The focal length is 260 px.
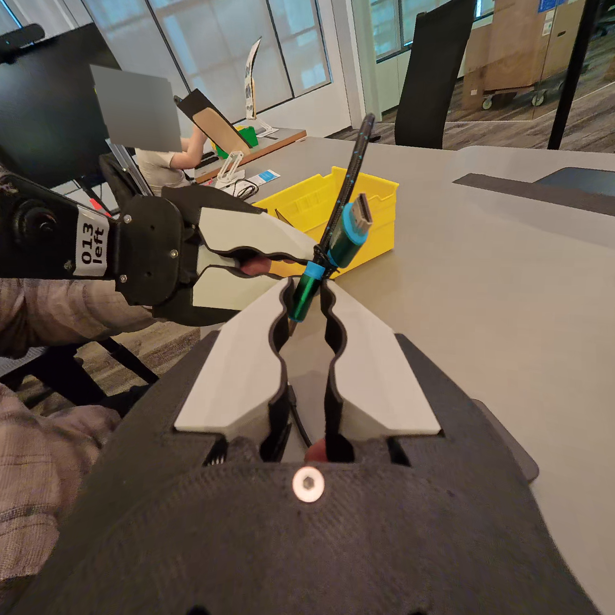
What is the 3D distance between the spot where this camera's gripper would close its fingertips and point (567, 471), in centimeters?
21.8

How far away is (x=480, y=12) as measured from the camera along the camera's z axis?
402.7 cm

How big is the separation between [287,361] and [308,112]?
17.663 ft

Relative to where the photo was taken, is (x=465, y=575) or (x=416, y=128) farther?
(x=416, y=128)

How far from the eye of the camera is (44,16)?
2867 mm

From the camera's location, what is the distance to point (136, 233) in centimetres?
17.2

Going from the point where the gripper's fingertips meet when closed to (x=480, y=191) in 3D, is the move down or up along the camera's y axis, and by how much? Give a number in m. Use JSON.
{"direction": "up", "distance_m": 0.204}

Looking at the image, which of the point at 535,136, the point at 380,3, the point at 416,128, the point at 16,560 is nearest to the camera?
the point at 16,560

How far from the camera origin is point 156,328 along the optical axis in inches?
72.52

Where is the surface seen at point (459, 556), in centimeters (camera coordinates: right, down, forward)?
(2.4, 4.0, 4.1)

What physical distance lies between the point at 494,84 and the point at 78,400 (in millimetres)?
4429

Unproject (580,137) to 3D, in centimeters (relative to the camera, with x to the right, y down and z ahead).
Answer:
(205.8, -127.8, 194.5)

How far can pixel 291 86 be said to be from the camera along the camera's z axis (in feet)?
13.967

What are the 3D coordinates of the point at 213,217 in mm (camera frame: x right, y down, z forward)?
(-60, -57, 165)

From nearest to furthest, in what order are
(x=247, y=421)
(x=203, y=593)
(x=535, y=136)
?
(x=203, y=593)
(x=247, y=421)
(x=535, y=136)

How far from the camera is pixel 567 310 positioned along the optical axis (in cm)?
25.9

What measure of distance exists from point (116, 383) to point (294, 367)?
169.5 cm

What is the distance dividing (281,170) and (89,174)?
3041 mm

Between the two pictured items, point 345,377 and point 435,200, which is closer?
point 345,377

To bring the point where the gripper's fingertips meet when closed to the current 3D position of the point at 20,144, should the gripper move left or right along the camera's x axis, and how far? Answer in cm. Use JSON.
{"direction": "left", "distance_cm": 278.2}

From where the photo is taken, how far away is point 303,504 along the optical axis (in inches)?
1.86

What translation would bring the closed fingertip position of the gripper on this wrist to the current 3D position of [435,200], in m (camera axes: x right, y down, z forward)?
(0.252, -0.198, 0.356)

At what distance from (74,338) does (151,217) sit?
259mm

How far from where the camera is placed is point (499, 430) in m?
0.196

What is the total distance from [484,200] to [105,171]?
86.19 inches

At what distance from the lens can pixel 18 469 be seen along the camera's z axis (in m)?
0.188

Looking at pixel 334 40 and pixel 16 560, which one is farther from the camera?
pixel 334 40
